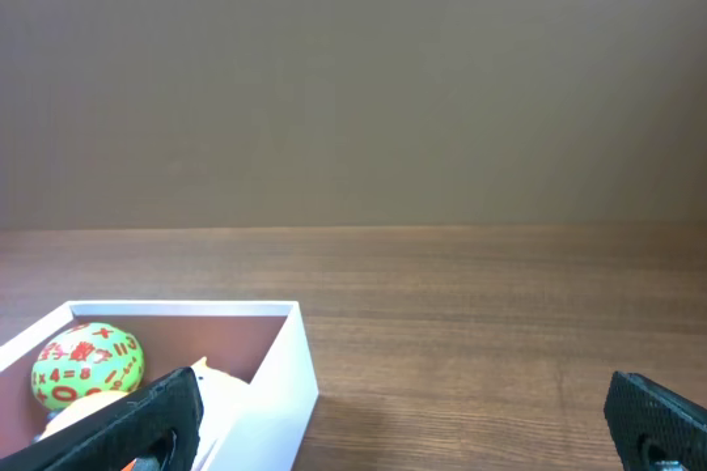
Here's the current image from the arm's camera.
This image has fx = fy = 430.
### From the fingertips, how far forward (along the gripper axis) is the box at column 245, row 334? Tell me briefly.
19.0cm more.

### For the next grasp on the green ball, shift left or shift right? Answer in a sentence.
The answer is left.

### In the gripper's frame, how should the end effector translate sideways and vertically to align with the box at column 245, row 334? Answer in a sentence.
It's 13.1cm left and 13.3cm down in the gripper's frame.

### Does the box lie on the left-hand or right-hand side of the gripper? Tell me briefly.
Left for the box.

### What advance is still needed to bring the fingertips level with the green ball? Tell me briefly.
Close to 15.0cm.

